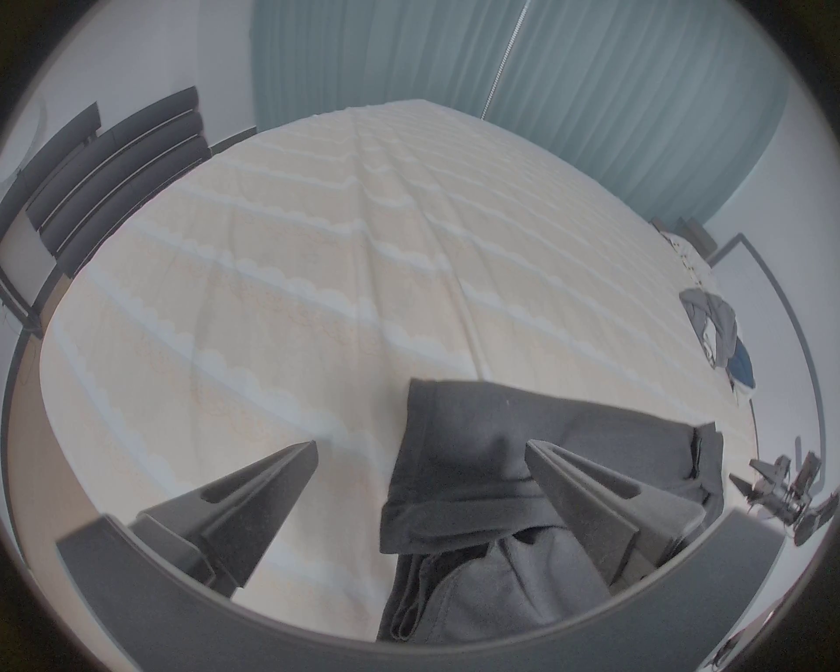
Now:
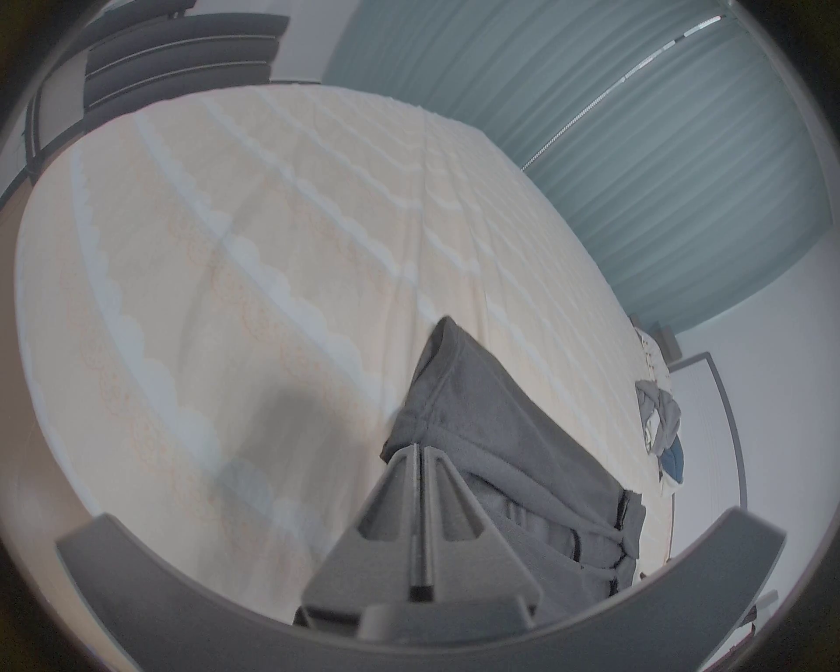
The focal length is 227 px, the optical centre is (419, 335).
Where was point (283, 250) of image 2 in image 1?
[243, 346]
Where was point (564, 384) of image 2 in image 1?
[593, 344]
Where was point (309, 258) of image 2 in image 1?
[267, 343]
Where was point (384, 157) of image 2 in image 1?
[317, 185]
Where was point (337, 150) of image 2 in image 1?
[268, 205]
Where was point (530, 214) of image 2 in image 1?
[502, 161]
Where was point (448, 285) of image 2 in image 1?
[418, 298]
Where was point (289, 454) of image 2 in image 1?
[305, 526]
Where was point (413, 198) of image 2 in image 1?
[356, 217]
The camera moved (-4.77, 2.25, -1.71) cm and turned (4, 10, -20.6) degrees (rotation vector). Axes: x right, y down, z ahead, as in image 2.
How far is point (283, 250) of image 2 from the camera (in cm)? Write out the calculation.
Match in image 1: (243, 346)
Lens distortion: too large to triangulate
Depth ≈ 12.1 cm
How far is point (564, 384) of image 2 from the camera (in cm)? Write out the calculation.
Match in image 1: (593, 344)
Lens distortion: too large to triangulate
Depth ≈ 24.8 cm
